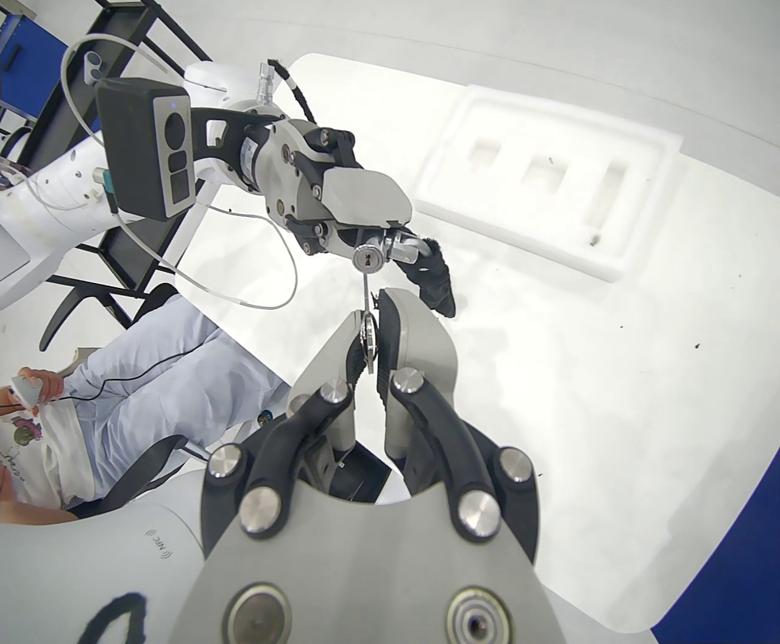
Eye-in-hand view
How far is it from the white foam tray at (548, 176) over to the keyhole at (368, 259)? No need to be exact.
38cm
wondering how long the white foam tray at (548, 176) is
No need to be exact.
32cm
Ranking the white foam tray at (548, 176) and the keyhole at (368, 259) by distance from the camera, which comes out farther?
the white foam tray
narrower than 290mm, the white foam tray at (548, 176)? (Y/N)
Y
